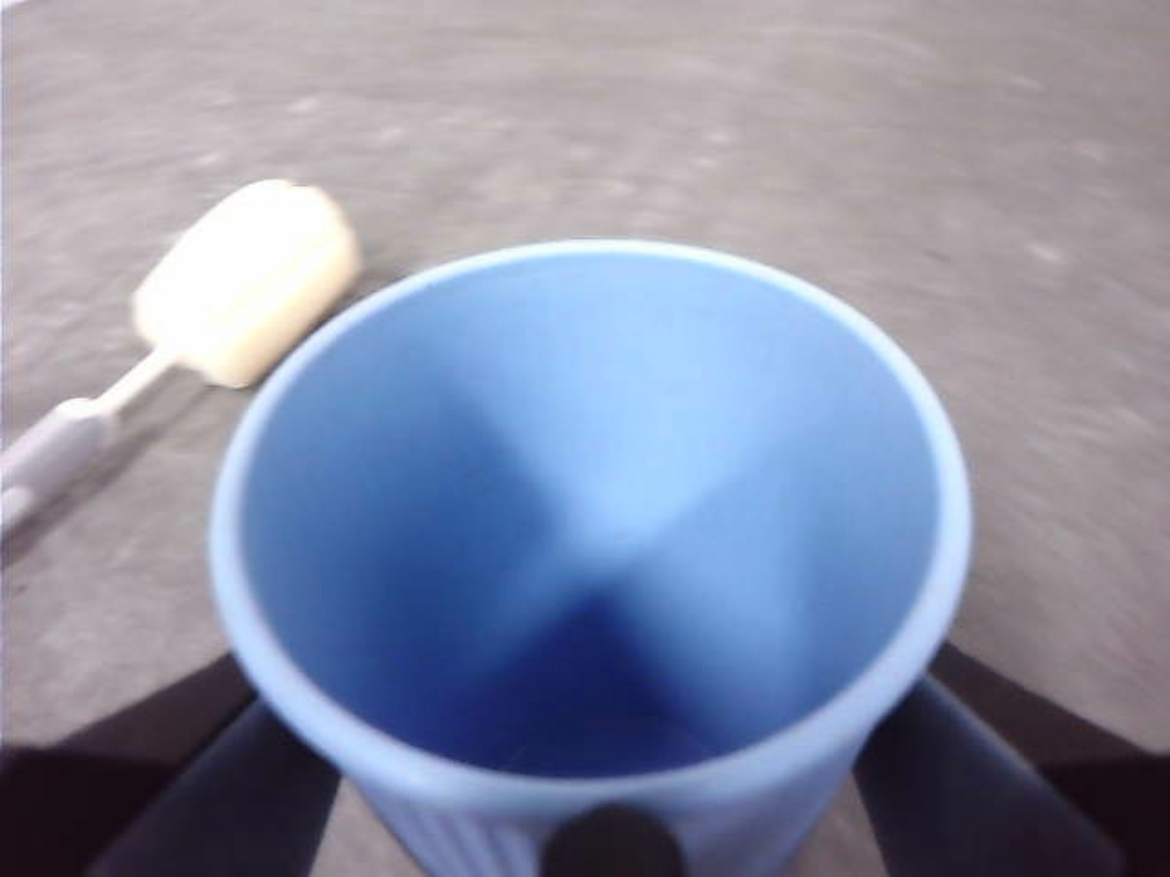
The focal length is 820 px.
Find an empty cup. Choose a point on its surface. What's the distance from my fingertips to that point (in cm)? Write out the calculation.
Where the fingertips would meet: at (598, 595), depth ≈ 13.4 cm
Empty cup: at (585, 550), depth ≈ 14.1 cm
Ahead = object depth − fingertip depth = 14.1 − 13.4 = 0.7 cm
Right of the fingertips ≈ -0.2 cm
Down from the fingertips ≈ -0.6 cm
Straight-line distance = √(ahead² + right² + down²) = √(0.7² + (-0.2)² + (-0.6)²) = 0.9 cm
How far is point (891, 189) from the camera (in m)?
0.35
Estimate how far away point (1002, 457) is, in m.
0.24
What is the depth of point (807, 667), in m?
0.11
